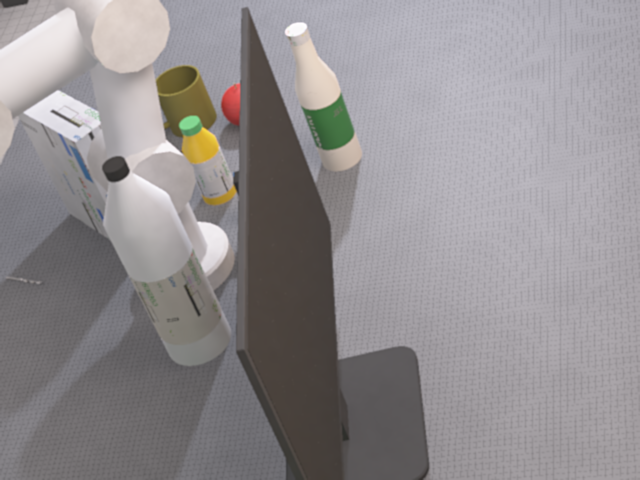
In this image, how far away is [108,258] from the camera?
221.9 cm

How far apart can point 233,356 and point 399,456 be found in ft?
1.032

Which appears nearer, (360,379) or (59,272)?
(360,379)

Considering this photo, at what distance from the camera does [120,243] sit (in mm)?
1869

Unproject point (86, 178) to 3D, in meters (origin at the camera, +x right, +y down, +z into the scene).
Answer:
(-0.326, -0.086, 2.146)

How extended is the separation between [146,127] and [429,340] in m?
0.447

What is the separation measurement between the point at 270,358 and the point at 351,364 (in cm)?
46.6

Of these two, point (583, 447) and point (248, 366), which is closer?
point (248, 366)

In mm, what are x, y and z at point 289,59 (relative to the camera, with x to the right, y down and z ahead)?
(-49, -289, 2464)

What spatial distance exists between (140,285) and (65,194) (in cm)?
40.9

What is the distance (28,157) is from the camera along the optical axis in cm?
247.3

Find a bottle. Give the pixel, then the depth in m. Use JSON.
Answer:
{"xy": [163, 266], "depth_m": 1.889}

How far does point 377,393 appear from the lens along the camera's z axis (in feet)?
6.092

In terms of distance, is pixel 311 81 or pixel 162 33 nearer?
pixel 162 33

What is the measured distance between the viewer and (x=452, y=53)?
2347mm

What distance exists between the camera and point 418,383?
6.071ft

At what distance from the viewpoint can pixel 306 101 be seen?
2.137 meters

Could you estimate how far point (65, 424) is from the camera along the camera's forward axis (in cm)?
198.9
